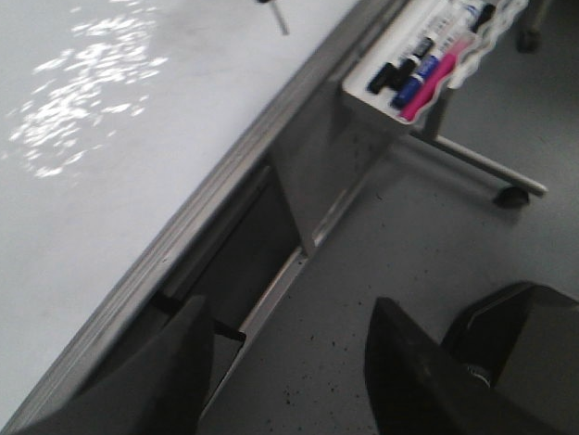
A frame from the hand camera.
> I'm wondering how far pixel column 487, row 187 is from pixel column 7, row 277. In cm, please.
110.0
> camera to pixel column 487, row 187 distance pls
In cm, please.
112.5
> Estimate depth: pixel column 553, row 223. In cm, please.
107.2
> What's the camera's distance to pixel column 360, row 338? In cm, please.
103.9
> Depth order question: does pixel column 511, row 276 come after pixel column 7, row 277 going away from the camera?
Yes.
> Give the depth of pixel column 311, row 59 relative to the camera. In cm, please.
29.6
> Between pixel column 311, row 59 and pixel column 553, row 223, what's the distance? In cm, please.
98.7
> How far are pixel column 360, row 338 and pixel column 511, row 276 from each other? In cm, please.
36.6
